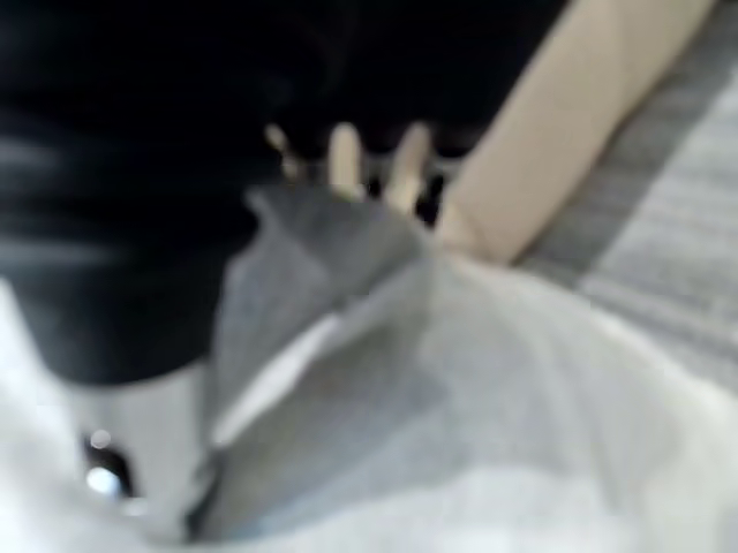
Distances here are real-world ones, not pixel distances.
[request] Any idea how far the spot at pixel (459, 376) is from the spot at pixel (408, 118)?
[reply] About 64 mm, straight-line.
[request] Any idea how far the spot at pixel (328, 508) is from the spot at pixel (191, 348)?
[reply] About 43 mm, straight-line.
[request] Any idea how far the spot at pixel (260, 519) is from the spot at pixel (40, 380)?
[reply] About 62 mm, straight-line.
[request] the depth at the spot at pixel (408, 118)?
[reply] 87 mm or so.
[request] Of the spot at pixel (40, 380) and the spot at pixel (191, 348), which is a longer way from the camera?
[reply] The spot at pixel (40, 380) is deeper.
